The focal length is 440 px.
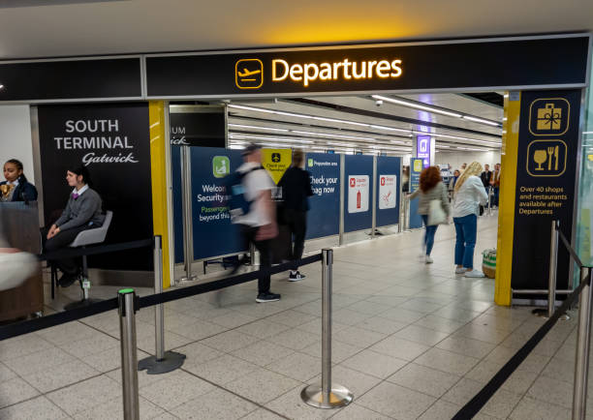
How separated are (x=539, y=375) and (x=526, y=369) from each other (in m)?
0.12

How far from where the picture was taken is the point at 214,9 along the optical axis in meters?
3.79

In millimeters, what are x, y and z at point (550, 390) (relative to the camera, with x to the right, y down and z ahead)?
(1738, 1235, 2979)

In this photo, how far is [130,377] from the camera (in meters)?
1.93

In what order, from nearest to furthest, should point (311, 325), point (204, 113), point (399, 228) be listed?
point (311, 325), point (204, 113), point (399, 228)

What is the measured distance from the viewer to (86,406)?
109 inches

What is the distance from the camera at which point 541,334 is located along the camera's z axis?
171cm

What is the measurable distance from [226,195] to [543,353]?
172 inches

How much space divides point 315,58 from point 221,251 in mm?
2991

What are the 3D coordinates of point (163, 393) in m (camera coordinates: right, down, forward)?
(-0.90, 1.24, 2.94)

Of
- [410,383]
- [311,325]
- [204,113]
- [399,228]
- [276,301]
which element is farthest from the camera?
[399,228]

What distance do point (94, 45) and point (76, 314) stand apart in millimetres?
4123

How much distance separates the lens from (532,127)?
4602mm

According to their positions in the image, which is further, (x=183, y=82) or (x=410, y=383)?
(x=183, y=82)

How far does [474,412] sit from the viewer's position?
4.03 ft

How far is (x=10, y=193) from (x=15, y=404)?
318 cm

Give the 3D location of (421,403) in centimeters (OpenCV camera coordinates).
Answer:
(80, 124, 281)

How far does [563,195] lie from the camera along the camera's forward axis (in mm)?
4594

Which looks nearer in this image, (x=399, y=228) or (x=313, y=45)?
(x=313, y=45)

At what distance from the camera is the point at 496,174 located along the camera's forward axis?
14359 mm

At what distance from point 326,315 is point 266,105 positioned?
9406 millimetres

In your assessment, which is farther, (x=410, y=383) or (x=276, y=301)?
(x=276, y=301)

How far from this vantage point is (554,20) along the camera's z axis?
4.02 metres
